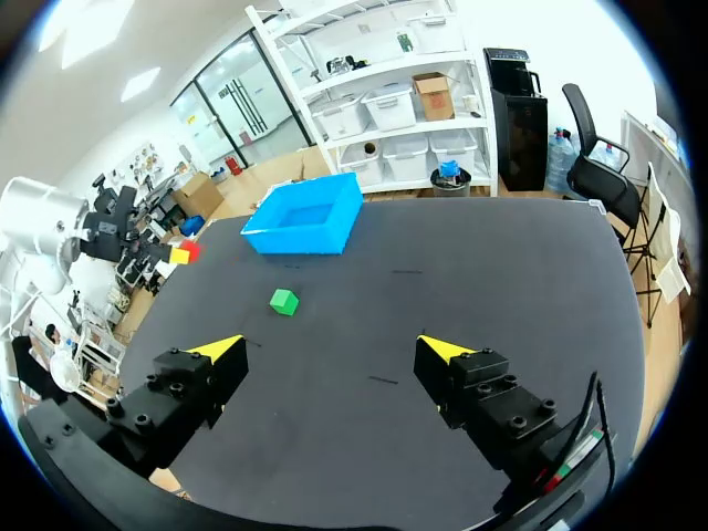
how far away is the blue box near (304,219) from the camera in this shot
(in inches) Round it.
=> 21
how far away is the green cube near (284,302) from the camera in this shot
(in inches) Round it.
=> 14
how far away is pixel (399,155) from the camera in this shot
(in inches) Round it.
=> 54
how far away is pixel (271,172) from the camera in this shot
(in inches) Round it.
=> 128
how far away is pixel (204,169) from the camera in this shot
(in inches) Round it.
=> 166
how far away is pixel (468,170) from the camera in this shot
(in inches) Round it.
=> 50
